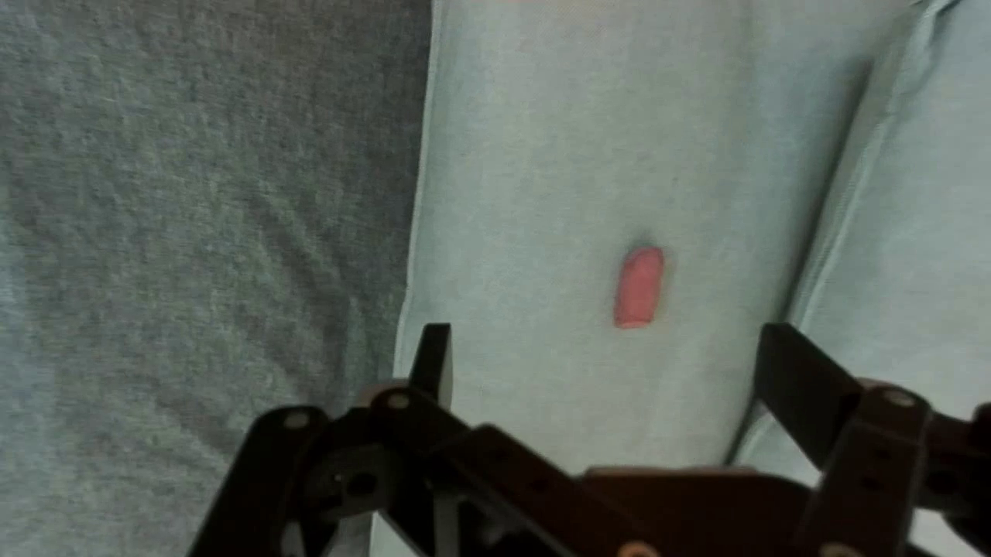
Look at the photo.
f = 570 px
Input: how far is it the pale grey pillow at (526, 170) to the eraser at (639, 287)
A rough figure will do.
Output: About 10 cm, straight-line.
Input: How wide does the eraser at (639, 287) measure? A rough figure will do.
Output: About 3 cm, judging by the image.
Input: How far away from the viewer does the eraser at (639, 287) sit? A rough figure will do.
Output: 36 cm or so.
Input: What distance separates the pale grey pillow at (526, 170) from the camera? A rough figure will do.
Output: Around 33 cm.
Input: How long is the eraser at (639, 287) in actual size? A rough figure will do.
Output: About 6 cm, I think.
